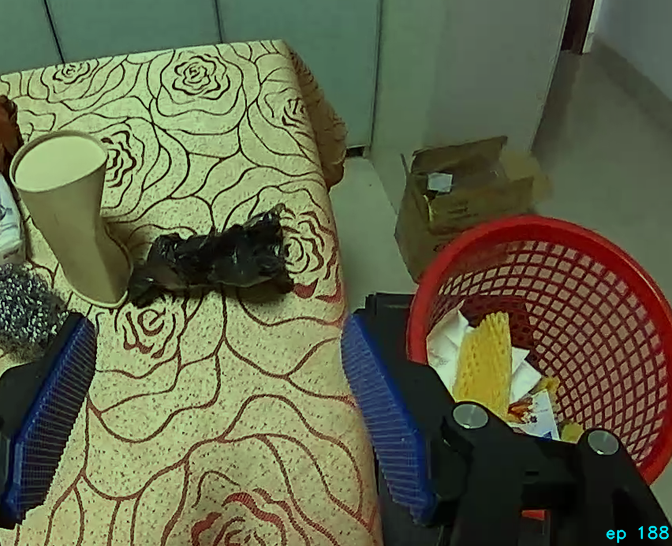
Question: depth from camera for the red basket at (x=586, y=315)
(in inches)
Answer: 14.0

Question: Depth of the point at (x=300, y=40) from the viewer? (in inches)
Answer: 40.0

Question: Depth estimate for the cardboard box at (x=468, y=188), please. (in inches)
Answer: 37.5

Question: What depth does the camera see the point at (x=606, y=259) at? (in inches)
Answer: 12.7

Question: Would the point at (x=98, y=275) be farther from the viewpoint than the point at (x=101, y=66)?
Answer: No.

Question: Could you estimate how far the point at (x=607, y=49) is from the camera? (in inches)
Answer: 73.6

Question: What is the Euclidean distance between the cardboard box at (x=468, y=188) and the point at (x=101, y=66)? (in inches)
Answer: 29.1

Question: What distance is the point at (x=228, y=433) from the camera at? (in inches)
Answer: 8.8

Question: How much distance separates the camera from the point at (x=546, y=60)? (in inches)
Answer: 36.0

